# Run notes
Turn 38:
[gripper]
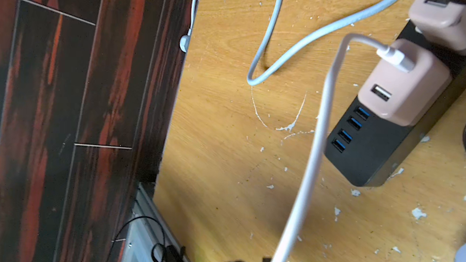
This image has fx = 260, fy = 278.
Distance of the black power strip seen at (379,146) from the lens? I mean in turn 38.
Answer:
roughly 7 in
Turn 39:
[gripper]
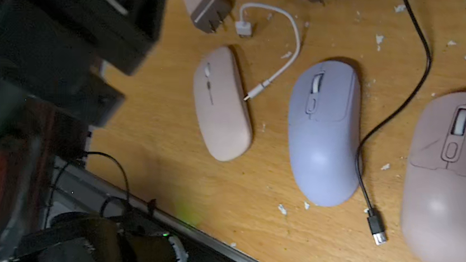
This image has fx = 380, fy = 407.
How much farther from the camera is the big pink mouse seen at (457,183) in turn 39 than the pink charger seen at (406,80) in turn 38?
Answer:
3 in
